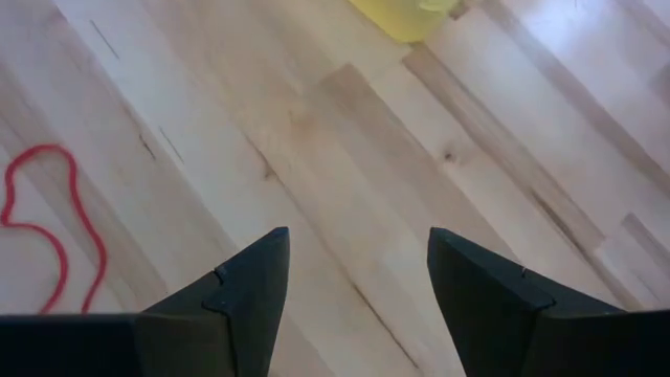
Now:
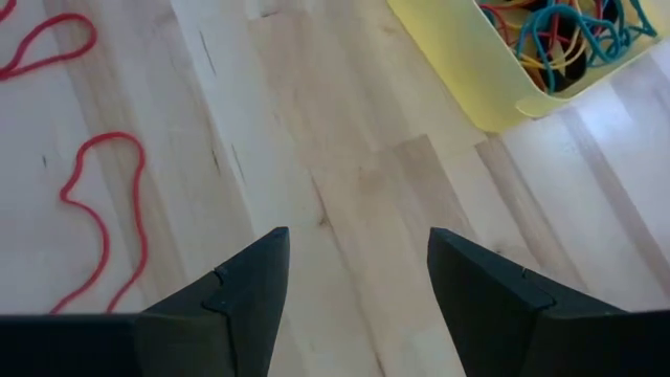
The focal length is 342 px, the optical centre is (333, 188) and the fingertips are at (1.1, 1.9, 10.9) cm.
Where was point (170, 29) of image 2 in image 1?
[61, 31]
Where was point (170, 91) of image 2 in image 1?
[79, 91]
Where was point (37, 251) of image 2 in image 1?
out of view
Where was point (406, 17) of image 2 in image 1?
out of view
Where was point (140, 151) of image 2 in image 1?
[68, 158]
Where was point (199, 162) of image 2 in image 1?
[131, 152]
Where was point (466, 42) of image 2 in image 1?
out of view
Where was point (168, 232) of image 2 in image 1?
[120, 227]
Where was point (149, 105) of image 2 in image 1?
[62, 110]
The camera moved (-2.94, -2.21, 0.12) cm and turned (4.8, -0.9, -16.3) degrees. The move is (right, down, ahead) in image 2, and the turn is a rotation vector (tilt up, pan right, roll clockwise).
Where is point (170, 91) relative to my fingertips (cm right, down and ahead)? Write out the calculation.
Same point in image 1: (79, 91)
Lens distortion: small
With the camera's turn undone = (79, 91) rotated by (-4.8, 0.9, 16.3) degrees = (126, 58)
Disparity in x = 126 − 170 = -44 px
Pixels from centre = 126 − 333 = -207 px
Depth = (focal length × move right − pixels from centre × move ahead) / disparity = (342 × (-2.94) − (-207) × 0.12) / (-44) = (-1005.48 − (-24.84)) / (-44) = -980.64 / (-44) = 22.3 cm
Right of the camera = (x − centre x) × depth / focal length = (170 − 333) × 22.3 / 342 = -10.6 cm
Down from the camera = (y − centre y) × depth / focal length = (91 − 188) × 22.3 / 342 = -6.3 cm
From the fingertips = (right, down, depth) − fingertips = (-10.6, -6.3, 22.3) − (1.1, 1.9, 10.9) = (-11.7, -8.2, 11.4) cm
Is that point where the fingertips would close? no
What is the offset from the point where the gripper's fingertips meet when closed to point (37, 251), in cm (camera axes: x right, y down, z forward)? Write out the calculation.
Same point in image 1: out of view, so can't triangulate
Depth ≈ 18.4 cm
Right of the camera ≈ -16.2 cm
Down from the camera ≈ 3.5 cm
From the fingertips = (right, down, depth) − fingertips = (-16.2, 3.5, 18.4) − (1.1, 1.9, 10.9) = (-17.3, 1.6, 7.5) cm
Is that point where the fingertips would close? no
